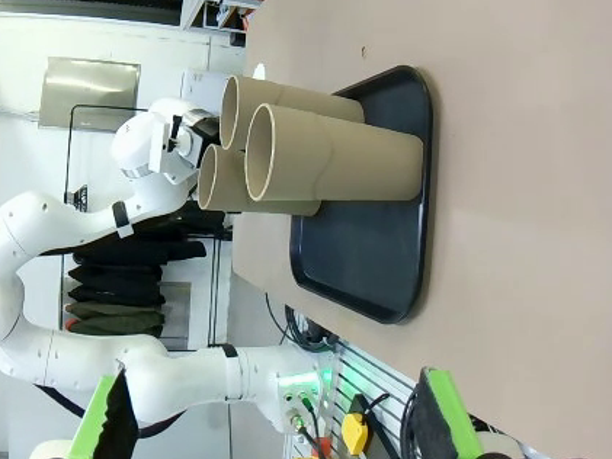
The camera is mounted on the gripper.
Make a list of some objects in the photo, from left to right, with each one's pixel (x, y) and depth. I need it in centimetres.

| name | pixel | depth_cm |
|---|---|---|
| beige cardboard tube | [221, 172] | 64.5 |
| beige cardboard tube | [242, 96] | 57.2 |
| beige cardboard tube | [291, 154] | 42.8 |
| black tray | [367, 259] | 59.2 |

